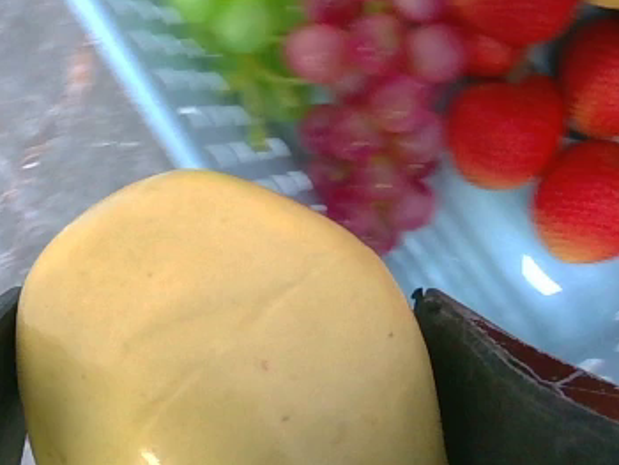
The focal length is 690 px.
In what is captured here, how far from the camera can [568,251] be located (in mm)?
224

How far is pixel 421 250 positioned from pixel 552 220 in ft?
0.18

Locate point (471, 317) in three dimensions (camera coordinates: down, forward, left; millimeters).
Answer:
(15, 129, -29)

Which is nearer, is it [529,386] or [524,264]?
[529,386]

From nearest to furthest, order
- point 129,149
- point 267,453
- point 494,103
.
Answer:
point 267,453 → point 494,103 → point 129,149

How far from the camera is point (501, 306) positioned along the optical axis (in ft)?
0.84

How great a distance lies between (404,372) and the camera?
4.36 inches

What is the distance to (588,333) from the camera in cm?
25.0

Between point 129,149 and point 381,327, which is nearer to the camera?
point 381,327

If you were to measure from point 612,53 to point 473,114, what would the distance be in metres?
0.04

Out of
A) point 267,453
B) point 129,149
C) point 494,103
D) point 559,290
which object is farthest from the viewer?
point 129,149

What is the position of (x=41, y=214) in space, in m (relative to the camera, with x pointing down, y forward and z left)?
(-0.008, 0.313, 0.126)

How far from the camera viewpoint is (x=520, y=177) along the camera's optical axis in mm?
222

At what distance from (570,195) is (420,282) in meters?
0.07

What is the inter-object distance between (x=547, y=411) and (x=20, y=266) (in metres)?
0.29

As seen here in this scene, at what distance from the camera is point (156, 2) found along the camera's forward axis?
231 millimetres

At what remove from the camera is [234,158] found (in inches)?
8.43

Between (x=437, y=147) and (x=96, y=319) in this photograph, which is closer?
(x=96, y=319)

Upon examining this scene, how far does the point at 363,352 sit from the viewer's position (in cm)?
10.6

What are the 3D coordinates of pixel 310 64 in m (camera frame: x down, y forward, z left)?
(-0.051, 0.209, 0.000)

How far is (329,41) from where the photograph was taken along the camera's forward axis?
207 mm

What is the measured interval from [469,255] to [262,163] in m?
0.09

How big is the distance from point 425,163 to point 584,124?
4.9cm
